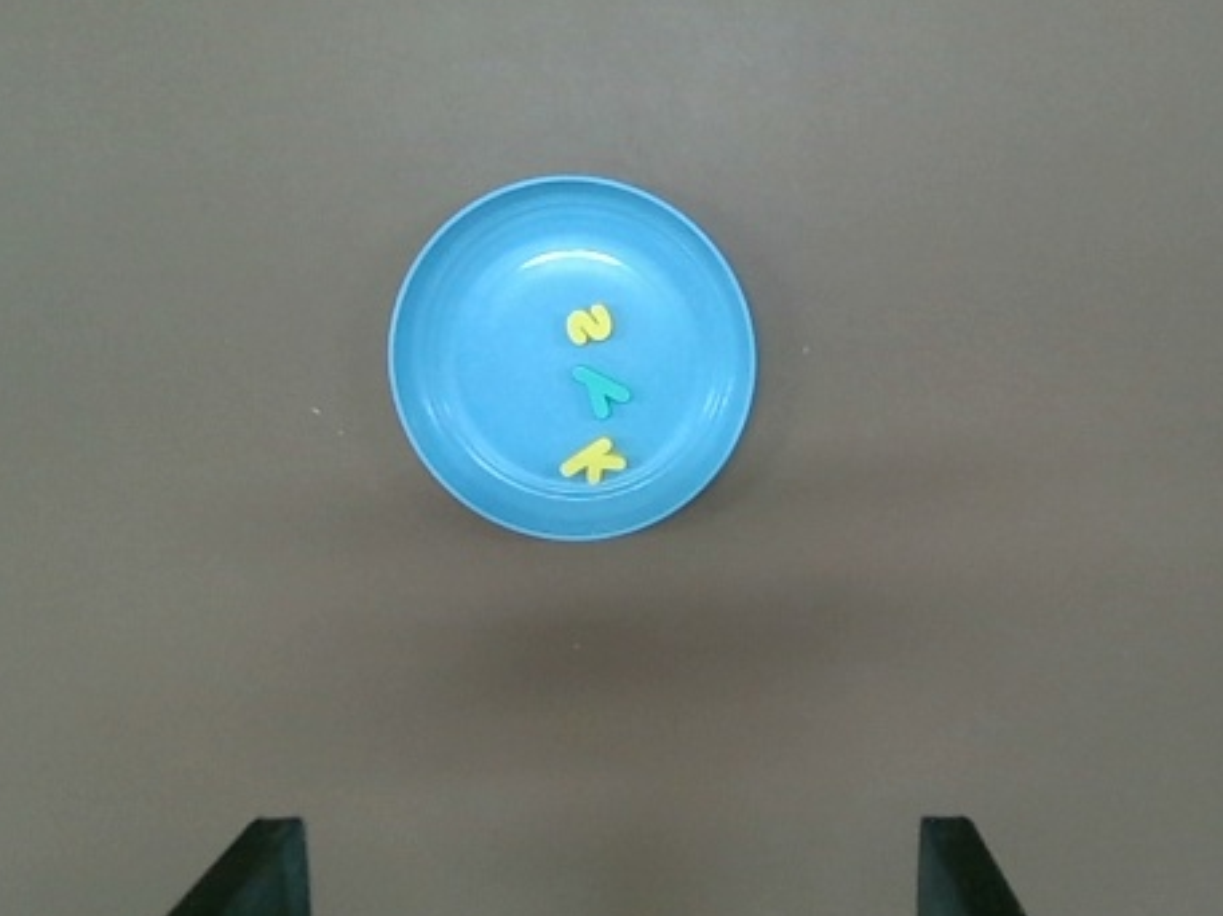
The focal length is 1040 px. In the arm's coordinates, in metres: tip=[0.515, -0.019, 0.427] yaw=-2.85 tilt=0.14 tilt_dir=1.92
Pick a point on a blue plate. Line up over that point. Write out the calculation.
Blue plate: at (571, 328)
Where the gripper would land: (657, 387)
Error right in the picture ≈ -0.046 m
Error up in the picture ≈ 0.034 m
Picture right, in the arm's axes = (cos(yaw), sin(yaw)) = (cos(-2.85), sin(-2.85)) = (-0.958, -0.287)
Picture up, in the arm's axes = (-sin(yaw), cos(yaw)) = (0.287, -0.958)
Move = error right × picture right + error up × picture up = -0.046 × (-0.958, -0.287) + 0.034 × (0.287, -0.958) = (0.054, -0.019) m
New position = tip + move = (0.515, -0.019) + (0.054, -0.019) = (0.569, -0.038) m
Distance to move = √(0.054² + (-0.019)²) = 0.057 m
Lined up before moving (within 0.02 m)? 0.057 ≥ 0.02, so no
